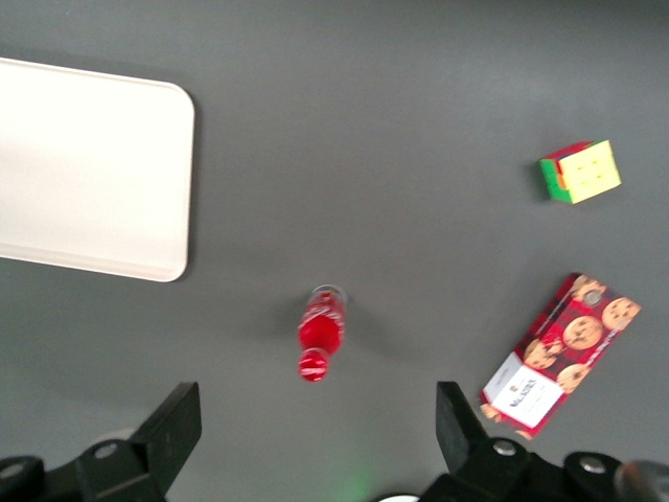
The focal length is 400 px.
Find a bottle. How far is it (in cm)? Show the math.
Pixel: (321, 326)
Edge pixels: (298, 331), (342, 334)
Apparent span = √((342 - 298)² + (334 - 331)²) = 44 px
Actual span ≈ 5.3 cm
Distance = focal length · actual span / apparent span = 400 · 5.3 / 44 = 48.2 cm
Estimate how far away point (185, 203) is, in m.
0.548
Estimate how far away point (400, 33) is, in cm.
49.2
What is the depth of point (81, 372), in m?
0.621
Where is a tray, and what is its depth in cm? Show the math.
Pixel: (96, 145)
Edge pixels: (88, 269), (98, 73)
Apparent span = √((98 - 88)² + (269 - 73)²) = 196 px
Actual span ≈ 26.6 cm
Distance = focal length · actual span / apparent span = 400 · 26.6 / 196 = 54.3 cm
